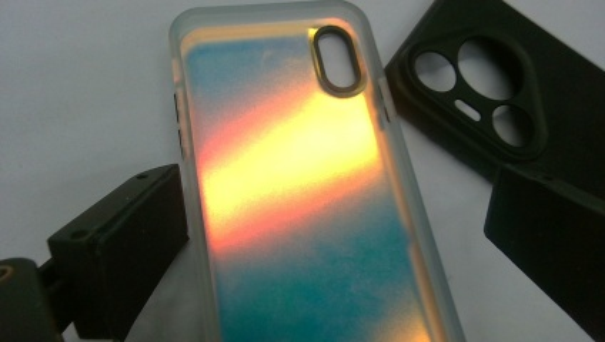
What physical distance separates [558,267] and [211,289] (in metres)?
0.091

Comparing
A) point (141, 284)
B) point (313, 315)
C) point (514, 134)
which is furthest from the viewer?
point (514, 134)

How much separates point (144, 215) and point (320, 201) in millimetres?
56

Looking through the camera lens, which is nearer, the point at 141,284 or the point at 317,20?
the point at 141,284

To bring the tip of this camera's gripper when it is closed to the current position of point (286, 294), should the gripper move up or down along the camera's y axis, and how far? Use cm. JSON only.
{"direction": "down", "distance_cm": 3.7}

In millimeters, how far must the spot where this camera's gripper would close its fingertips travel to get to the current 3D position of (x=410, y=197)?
30

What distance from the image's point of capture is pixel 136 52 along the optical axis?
11.1 cm

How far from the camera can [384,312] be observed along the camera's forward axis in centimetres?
10.0

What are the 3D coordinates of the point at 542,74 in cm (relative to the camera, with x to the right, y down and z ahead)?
(10.0, -4.0, 12.8)

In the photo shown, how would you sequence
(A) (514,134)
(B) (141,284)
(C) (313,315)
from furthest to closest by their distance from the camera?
(A) (514,134) > (C) (313,315) > (B) (141,284)

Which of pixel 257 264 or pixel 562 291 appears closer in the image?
pixel 562 291

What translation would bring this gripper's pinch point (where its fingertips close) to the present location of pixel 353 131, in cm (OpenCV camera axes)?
(0.9, -1.7, 0.4)

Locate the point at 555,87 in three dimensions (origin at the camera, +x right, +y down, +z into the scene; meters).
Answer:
(0.105, -0.035, 0.128)

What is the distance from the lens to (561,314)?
0.111 m

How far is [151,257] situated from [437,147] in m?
0.105

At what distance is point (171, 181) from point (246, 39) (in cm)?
6.9

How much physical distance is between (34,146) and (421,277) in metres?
0.132

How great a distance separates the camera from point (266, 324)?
0.309ft

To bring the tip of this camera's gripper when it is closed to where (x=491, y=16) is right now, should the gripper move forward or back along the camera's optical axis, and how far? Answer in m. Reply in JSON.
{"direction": "forward", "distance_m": 0.022}

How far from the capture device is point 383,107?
120 millimetres

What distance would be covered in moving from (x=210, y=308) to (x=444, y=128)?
10.1cm

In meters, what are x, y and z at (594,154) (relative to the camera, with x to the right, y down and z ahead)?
(0.115, -0.007, 0.121)

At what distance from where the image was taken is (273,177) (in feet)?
0.348

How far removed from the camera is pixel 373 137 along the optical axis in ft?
0.381

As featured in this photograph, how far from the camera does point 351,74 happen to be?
0.402ft

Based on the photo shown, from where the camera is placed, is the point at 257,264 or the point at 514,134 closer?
the point at 257,264

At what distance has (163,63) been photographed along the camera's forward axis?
0.365ft
